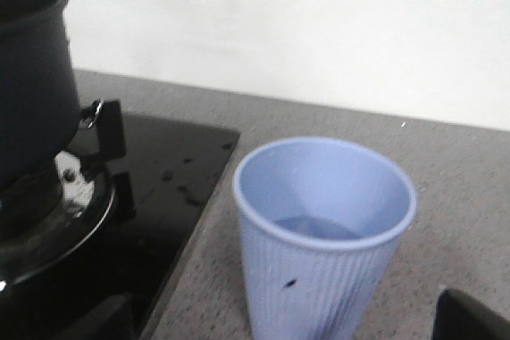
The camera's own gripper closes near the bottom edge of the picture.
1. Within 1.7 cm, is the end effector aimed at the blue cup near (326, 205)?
No
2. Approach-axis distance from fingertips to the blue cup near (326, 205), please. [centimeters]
13.3 cm
